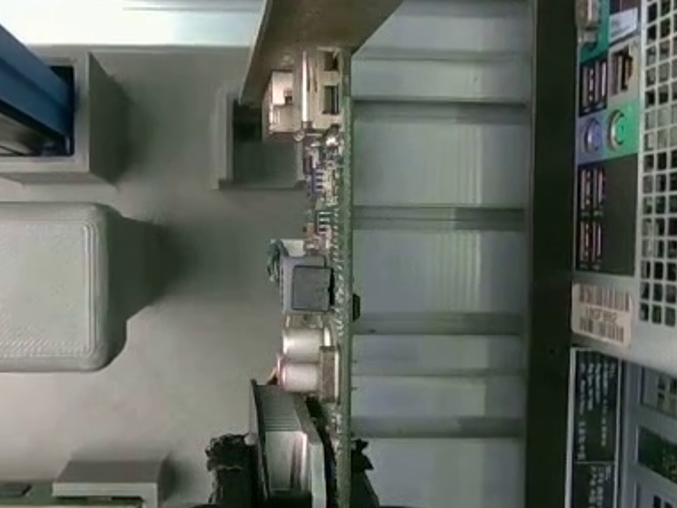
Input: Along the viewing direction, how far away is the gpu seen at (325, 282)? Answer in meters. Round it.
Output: 0.14
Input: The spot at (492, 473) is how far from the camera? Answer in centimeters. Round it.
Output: 27
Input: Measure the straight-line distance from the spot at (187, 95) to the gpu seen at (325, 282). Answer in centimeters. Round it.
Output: 14
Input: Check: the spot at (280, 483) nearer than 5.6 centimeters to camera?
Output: no
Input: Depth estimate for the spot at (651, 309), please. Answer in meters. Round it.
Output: 0.21
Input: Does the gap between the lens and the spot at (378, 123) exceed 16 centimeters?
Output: yes
